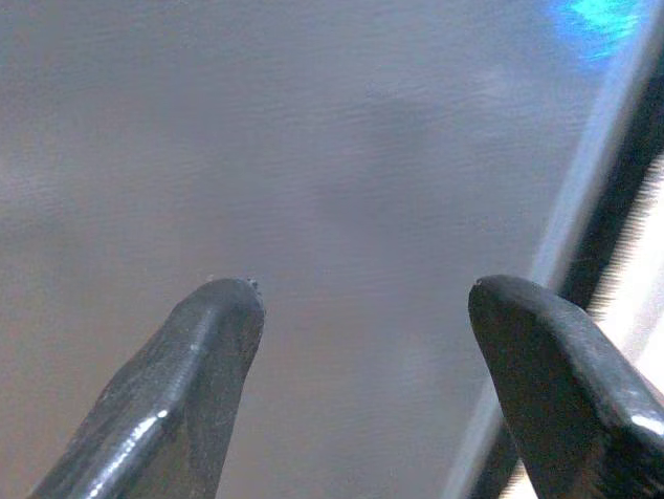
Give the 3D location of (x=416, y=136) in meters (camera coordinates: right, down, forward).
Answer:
(0.032, -0.042, 0.159)

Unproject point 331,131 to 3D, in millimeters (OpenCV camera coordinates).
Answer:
(0, -45, 162)

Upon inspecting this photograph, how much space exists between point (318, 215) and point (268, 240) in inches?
0.94

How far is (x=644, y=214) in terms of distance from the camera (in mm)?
160

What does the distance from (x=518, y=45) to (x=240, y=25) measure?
0.321 feet

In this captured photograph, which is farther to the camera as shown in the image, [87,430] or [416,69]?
[416,69]

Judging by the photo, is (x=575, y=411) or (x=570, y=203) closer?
(x=575, y=411)

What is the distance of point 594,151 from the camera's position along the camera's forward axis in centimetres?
15.4

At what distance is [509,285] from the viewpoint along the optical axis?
8.6 centimetres

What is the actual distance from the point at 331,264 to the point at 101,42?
0.398 feet

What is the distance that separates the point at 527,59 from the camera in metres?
0.147

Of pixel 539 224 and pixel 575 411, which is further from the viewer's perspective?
pixel 539 224

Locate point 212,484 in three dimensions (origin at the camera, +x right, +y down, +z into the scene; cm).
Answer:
(-2.0, 3.9, 7.1)

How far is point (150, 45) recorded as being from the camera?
0.157 metres

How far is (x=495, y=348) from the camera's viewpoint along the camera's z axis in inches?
3.44

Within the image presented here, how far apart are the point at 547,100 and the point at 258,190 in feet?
0.369

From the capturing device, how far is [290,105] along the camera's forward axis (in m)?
0.160

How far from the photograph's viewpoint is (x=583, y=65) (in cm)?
14.6

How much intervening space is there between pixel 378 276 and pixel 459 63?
86mm

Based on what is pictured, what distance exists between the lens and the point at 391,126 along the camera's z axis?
0.522ft

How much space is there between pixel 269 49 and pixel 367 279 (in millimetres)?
96
